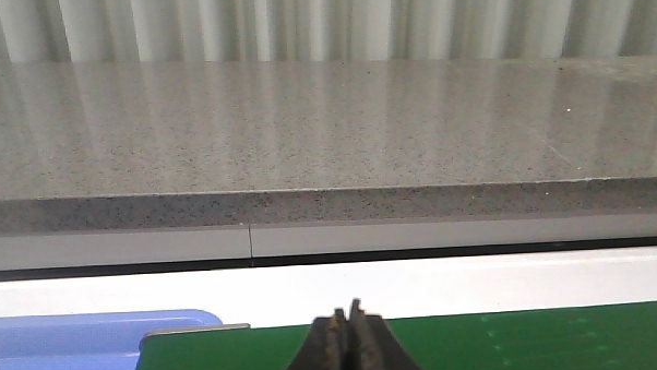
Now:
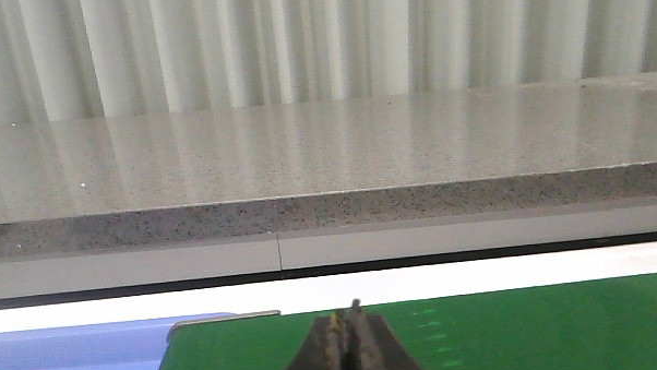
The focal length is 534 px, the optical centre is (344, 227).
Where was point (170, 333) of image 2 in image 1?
[143, 340]
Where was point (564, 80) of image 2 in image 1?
[544, 58]
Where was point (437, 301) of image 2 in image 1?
[397, 324]
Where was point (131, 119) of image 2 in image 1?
[99, 67]
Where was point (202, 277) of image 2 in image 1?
[173, 261]
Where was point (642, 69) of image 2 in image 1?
[620, 51]
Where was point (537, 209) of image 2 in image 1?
[501, 214]
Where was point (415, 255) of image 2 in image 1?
[382, 250]
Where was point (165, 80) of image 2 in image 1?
[136, 28]
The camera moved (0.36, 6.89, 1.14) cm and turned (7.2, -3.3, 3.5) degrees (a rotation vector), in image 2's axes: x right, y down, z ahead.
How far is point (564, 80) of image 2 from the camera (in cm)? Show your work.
In image 1: (544, 58)
Lens distortion: small
With the camera's turn undone = (544, 58) rotated by (-7.2, 3.3, -3.5) degrees = (564, 114)
Shift in y = 114 - 80 = 34 px
Pixels from centre = 114 - 227 = -113 px
Depth = (focal length × move down - pixels from centre × move ahead) / shift = (534 × 6.89 - (-113) × 1.14) / 34 = (3679.26 - (-128.82)) / 34 = 3808.08 / 34 = 112.0 cm
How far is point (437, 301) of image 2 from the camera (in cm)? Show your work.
In image 1: (397, 324)
Lens distortion: small
With the camera's turn undone = (397, 324) rotated by (-7.2, 3.3, -3.5) degrees = (439, 392)
Shift in y = 392 - 301 = 91 px
Pixels from centre = 392 - 227 = 165 px
Depth = (focal length × move down - pixels from centre × move ahead) / shift = (534 × 6.89 - 165 × 1.14) / 91 = (3679.26 - 188.1) / 91 = 3491.16 / 91 = 38.4 cm
